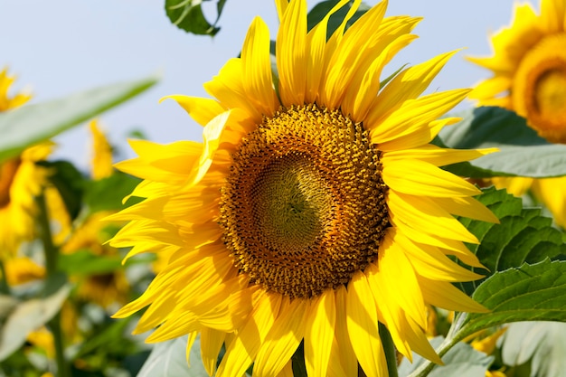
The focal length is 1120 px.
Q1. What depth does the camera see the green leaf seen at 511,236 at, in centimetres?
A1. ~77.4 cm

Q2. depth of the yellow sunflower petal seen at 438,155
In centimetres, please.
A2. ~69.7 cm

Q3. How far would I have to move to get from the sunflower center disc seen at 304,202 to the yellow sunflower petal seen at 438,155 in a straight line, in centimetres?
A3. ~12.7 cm

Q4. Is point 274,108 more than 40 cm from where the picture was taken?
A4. yep

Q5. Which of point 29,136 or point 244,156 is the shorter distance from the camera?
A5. point 29,136

